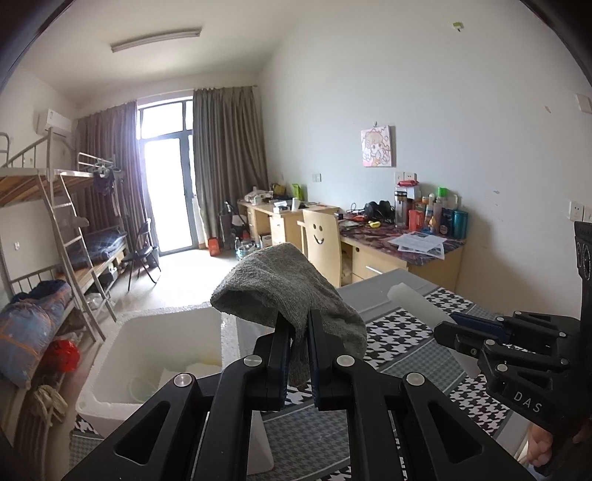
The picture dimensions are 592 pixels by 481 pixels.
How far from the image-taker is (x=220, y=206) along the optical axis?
3458mm

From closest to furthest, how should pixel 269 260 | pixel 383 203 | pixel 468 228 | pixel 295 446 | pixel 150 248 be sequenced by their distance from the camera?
pixel 269 260, pixel 295 446, pixel 468 228, pixel 383 203, pixel 150 248

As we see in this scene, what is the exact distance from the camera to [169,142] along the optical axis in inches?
116.13

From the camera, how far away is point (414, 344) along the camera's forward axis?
0.38 meters

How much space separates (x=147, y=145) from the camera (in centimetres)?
278.0

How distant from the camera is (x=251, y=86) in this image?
10.070 ft

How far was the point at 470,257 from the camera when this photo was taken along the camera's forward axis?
99.6 centimetres

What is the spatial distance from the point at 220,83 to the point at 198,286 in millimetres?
3287

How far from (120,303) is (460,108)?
3353 mm

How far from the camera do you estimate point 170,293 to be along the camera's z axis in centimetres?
219.3

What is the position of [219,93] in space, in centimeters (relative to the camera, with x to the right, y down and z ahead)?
(-129.1, -273.6, 289.1)

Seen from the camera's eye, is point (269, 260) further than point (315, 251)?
No

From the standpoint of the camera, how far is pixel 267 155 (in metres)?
3.46

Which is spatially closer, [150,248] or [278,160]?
[150,248]

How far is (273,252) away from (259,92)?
4.19 m

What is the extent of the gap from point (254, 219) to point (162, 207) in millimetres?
1799

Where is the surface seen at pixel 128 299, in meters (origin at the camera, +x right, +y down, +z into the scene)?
(-1.925, 0.468, 2.034)

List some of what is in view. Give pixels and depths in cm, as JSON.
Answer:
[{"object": "grey knitted sock", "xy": [281, 292], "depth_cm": 10.6}]
